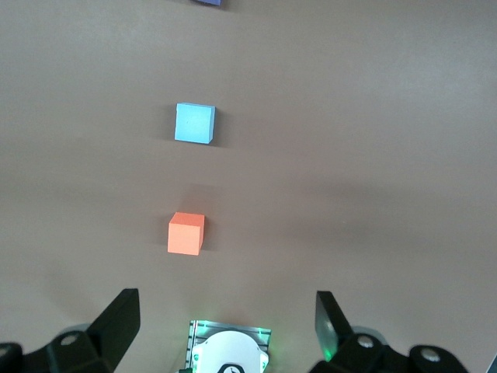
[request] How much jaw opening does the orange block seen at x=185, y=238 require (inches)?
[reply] 2.6
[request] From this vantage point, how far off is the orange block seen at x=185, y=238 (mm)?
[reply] 580
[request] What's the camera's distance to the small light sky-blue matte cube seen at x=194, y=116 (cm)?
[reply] 51.4
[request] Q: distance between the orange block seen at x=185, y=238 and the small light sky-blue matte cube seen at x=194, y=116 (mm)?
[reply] 231
